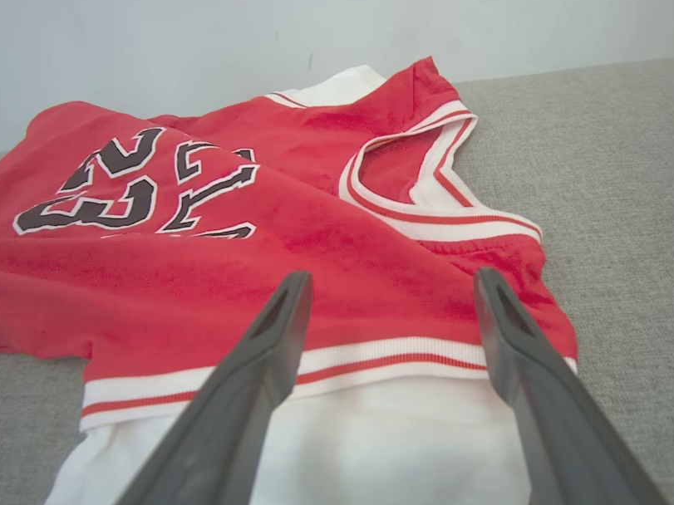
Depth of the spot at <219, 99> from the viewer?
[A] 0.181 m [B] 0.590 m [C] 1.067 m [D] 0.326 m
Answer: B
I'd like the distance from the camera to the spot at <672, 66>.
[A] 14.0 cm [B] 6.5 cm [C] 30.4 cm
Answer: C
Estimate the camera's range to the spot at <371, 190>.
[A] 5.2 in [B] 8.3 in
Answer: B
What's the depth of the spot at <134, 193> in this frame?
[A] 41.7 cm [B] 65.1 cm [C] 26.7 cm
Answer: C
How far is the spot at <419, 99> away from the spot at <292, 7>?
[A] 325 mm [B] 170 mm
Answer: A
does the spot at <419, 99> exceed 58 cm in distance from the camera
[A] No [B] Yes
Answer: A
